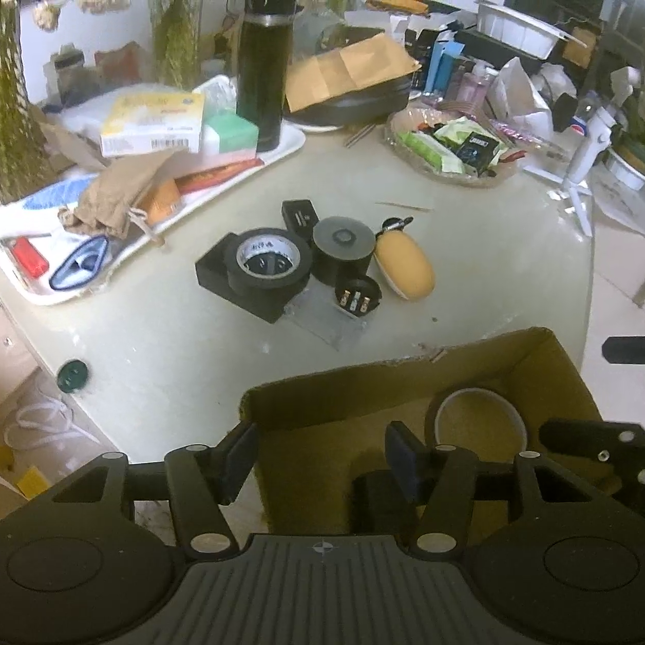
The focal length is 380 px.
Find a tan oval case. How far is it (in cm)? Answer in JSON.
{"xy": [404, 267], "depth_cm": 32.3}
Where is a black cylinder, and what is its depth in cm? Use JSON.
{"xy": [344, 249], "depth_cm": 32.7}
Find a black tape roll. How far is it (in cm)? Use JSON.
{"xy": [269, 260], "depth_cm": 30.7}
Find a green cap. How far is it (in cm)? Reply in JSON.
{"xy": [73, 375], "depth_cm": 26.2}
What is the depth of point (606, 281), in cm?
115.2
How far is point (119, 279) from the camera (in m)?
0.328
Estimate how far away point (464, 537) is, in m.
0.062
